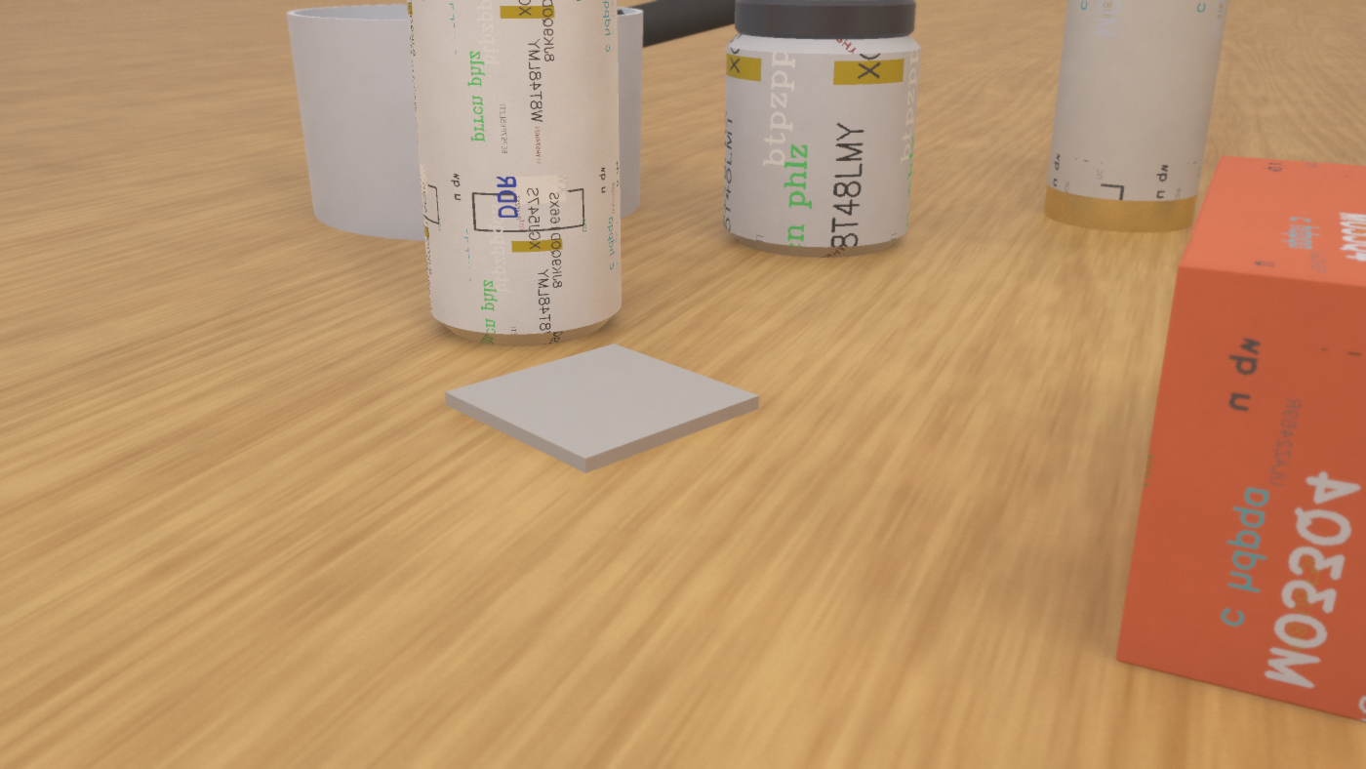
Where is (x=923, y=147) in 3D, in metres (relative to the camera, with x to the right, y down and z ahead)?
(0.161, -0.159, 0.773)

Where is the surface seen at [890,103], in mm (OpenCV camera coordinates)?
(85, -115, 475)

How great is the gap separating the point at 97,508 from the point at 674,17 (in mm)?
424

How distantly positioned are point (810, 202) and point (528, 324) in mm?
159

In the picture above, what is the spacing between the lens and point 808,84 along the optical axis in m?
0.47

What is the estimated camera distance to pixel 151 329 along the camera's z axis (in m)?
0.40

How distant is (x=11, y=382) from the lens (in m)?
0.35

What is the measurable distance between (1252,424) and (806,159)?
30.6 cm

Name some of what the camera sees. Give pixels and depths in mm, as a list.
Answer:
- tile (601, 405): 322 mm

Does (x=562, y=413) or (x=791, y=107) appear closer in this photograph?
(x=562, y=413)

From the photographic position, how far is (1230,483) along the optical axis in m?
0.19

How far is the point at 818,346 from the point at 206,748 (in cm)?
24.1

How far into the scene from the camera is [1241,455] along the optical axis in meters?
0.19

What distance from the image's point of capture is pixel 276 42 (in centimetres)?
162.2

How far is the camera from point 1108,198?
1.770ft

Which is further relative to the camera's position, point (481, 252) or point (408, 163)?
point (408, 163)

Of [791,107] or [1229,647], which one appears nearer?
[1229,647]

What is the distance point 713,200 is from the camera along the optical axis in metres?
0.61
